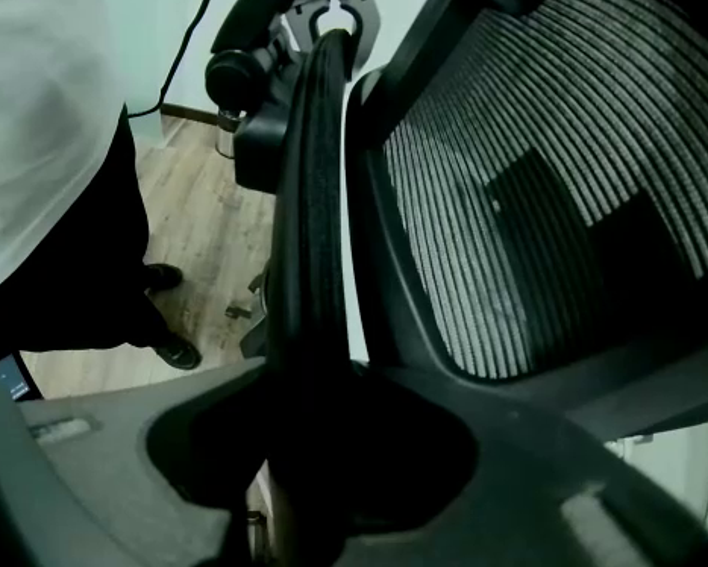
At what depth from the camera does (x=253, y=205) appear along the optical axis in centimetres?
130.9

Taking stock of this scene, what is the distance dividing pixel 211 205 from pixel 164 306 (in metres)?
0.674

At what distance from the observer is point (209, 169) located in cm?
124.0

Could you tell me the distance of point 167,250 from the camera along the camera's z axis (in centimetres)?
97.8

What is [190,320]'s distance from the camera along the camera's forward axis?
95.0cm

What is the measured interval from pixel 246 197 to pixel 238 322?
805 millimetres

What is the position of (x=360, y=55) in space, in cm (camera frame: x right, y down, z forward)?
(1.8, -26.0, 18.7)

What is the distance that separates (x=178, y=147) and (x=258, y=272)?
1168 mm

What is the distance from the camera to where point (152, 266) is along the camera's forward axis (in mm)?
863

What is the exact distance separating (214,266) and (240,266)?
14.1 cm

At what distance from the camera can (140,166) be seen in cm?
99.2

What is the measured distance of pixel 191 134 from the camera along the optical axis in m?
1.248

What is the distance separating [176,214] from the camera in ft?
3.452

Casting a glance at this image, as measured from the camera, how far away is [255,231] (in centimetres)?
125.8

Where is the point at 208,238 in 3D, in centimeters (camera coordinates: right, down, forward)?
(-81.8, -23.3, 110.8)

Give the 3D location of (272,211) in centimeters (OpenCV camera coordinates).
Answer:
(-52.4, -45.9, 135.4)

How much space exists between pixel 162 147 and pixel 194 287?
1.142 metres
